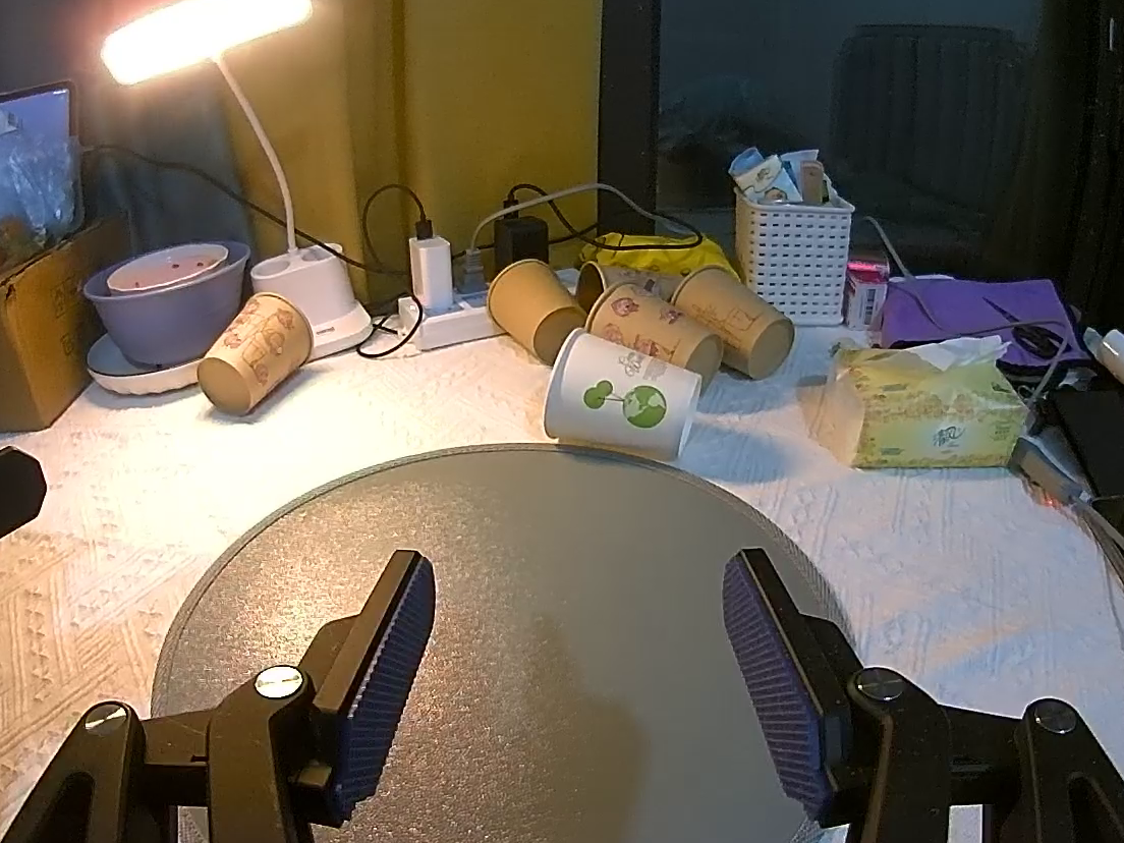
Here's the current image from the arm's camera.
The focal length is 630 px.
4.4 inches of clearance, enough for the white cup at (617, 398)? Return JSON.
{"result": true}
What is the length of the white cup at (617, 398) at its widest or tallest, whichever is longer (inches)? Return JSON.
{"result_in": 3.3}
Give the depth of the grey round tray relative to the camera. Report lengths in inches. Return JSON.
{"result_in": 8.4}
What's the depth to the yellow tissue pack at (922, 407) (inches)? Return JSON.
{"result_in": 13.3}
